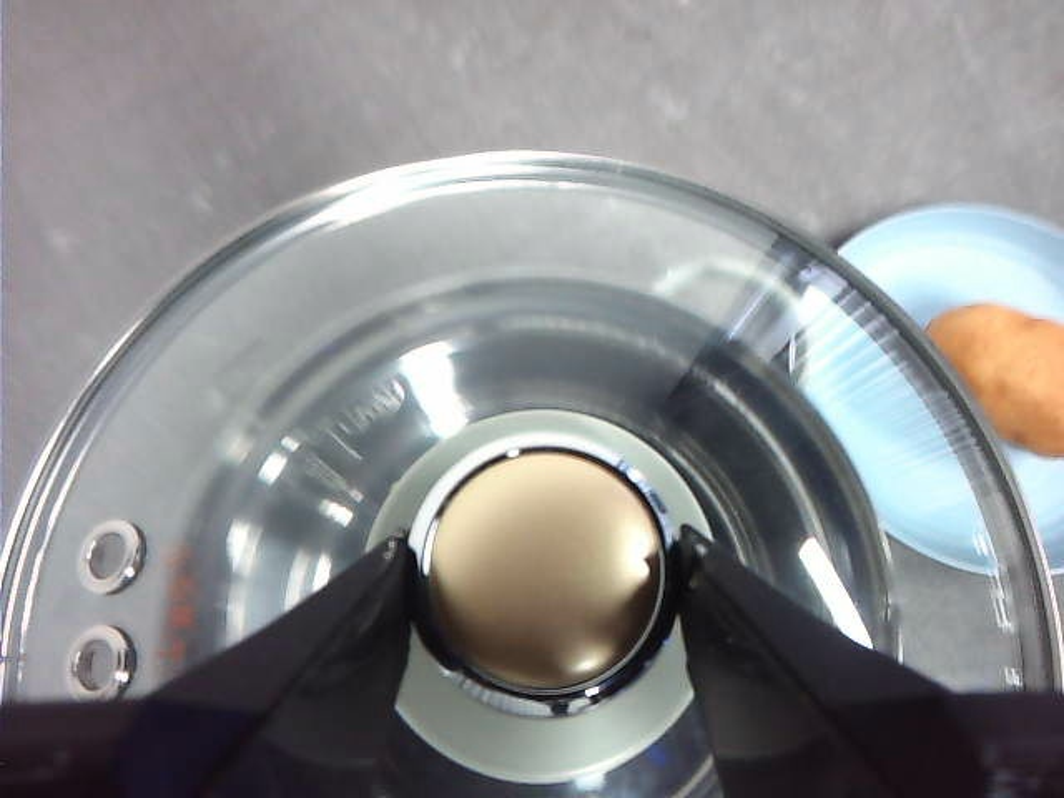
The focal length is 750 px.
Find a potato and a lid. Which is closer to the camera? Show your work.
Potato: at (1006, 353), depth ≈ 36.3 cm
Lid: at (582, 341), depth ≈ 18.0 cm
Comparison: 18.0 < 36.3
Closer: lid
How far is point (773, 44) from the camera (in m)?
0.48
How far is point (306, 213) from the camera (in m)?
0.17
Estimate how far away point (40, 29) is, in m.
0.49
